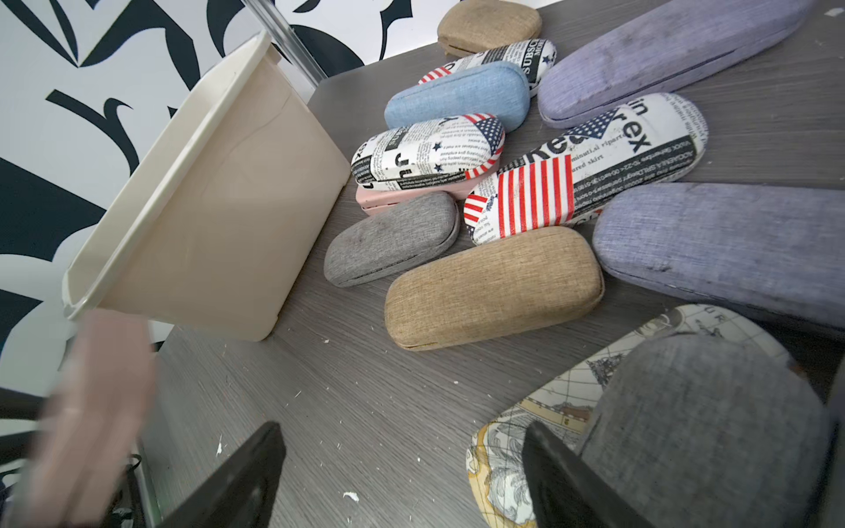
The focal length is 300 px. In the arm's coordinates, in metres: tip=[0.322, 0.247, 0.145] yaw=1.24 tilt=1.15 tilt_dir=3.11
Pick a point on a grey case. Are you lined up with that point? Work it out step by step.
Grey case: at (699, 424)
Going straight down, the gripper lands at: (500, 455)
Offset right in the image ~ 0.081 m
Offset up in the image ~ 0.004 m
Image right, in the arm's axes = (cos(yaw), sin(yaw)) = (cos(1.24), sin(1.24)) = (0.325, 0.946)
Image up, in the arm's axes = (-sin(yaw), cos(yaw)) = (-0.946, 0.325)
Move = offset right * image right + offset up * image up = 0.081 * (0.325, 0.946) + 0.004 * (-0.946, 0.325) = (0.023, 0.078) m
New position = tip + move = (0.322, 0.247) + (0.023, 0.078) = (0.345, 0.325) m
Length of the move = sqrt(0.023**2 + 0.078**2) = 0.081 m
Lined up (within 0.02 m)? 0.081 >= 0.02, so no
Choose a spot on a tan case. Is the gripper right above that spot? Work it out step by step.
Tan case: at (494, 289)
Going straight down, the gripper lands at: (500, 455)
Offset right in the image ~ 0.013 m (as if seen from straight overhead; perspective puts the point's pixel left of the landing spot)
Offset up in the image ~ 0.088 m
Image right, in the arm's axes = (cos(yaw), sin(yaw)) = (cos(1.24), sin(1.24)) = (0.325, 0.946)
Image up, in the arm's axes = (-sin(yaw), cos(yaw)) = (-0.946, 0.325)
Move = offset right * image right + offset up * image up = 0.013 * (0.325, 0.946) + 0.088 * (-0.946, 0.325) = (-0.079, 0.041) m
New position = tip + move = (0.322, 0.247) + (-0.079, 0.041) = (0.243, 0.288) m
Length of the move = sqrt((-0.079)**2 + 0.041**2) = 0.089 m
Lined up (within 0.02 m)? 0.089 >= 0.02, so no
